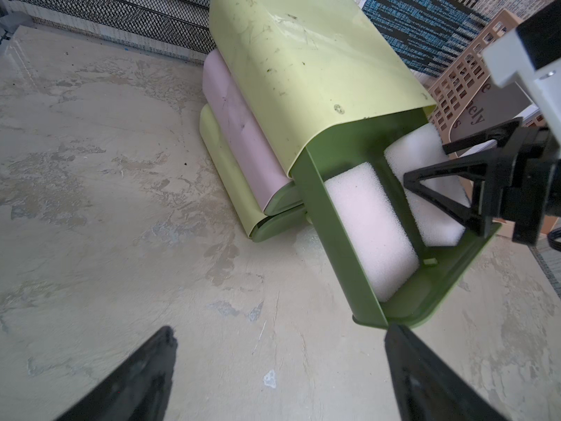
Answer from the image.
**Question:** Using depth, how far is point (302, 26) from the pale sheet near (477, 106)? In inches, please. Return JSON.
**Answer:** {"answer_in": 19.7}

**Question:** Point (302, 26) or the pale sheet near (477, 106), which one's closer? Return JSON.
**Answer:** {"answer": "point (302, 26)"}

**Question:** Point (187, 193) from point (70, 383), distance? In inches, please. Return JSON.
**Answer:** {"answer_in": 8.8}

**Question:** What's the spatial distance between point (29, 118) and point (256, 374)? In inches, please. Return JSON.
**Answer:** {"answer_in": 17.3}

